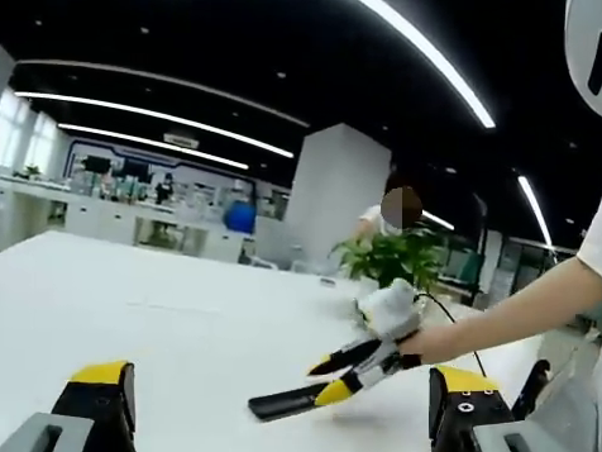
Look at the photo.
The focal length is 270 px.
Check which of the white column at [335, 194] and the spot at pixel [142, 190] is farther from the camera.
the spot at pixel [142, 190]
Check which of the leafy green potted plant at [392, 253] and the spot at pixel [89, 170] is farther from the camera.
the spot at pixel [89, 170]
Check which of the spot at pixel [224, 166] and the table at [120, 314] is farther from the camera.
the spot at pixel [224, 166]
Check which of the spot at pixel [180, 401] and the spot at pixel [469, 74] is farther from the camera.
the spot at pixel [469, 74]
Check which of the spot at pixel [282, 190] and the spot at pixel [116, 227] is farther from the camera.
the spot at pixel [282, 190]
